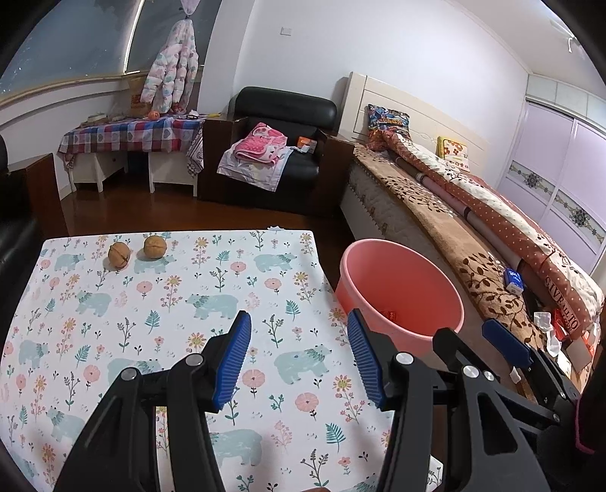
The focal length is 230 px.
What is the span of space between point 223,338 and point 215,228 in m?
1.223

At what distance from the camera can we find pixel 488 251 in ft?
1.837

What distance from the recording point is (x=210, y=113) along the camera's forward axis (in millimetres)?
1551

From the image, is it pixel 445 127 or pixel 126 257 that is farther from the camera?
pixel 445 127

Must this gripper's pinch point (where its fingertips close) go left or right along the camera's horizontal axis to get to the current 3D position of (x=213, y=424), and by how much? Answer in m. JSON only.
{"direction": "left", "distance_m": 0.078}

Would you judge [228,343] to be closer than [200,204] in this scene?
Yes

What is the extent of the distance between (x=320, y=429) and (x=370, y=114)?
1.984 metres

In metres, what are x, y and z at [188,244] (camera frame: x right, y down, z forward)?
(-0.174, -0.018, 0.331)

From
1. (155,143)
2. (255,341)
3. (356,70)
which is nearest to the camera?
(255,341)

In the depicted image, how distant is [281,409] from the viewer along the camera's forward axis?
0.188 meters

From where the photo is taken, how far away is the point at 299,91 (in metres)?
1.582

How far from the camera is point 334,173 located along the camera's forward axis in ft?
4.395

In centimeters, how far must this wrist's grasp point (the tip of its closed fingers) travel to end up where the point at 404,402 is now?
8.3

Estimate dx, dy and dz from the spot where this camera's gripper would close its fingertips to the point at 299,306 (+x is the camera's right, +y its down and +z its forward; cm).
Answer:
(-0.1, 3.0, 16.8)

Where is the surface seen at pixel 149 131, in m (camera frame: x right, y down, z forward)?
(-0.930, -0.768, 1.065)

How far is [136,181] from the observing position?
1484mm

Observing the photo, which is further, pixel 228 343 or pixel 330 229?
pixel 330 229

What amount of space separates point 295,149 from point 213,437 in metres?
1.554

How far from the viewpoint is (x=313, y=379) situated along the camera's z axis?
220 millimetres

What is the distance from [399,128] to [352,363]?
187.5cm

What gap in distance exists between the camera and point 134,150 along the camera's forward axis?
112.7cm

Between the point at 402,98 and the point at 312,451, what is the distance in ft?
7.254

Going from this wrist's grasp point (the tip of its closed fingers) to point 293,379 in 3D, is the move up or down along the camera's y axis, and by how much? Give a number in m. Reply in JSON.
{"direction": "down", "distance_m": 0.091}

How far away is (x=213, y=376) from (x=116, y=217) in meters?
1.558

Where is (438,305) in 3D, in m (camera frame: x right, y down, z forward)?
(0.250, 0.088, 0.366)

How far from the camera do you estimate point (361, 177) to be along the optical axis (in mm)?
1214

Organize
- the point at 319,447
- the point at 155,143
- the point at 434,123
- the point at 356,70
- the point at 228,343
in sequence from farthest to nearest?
the point at 434,123 → the point at 356,70 → the point at 155,143 → the point at 319,447 → the point at 228,343
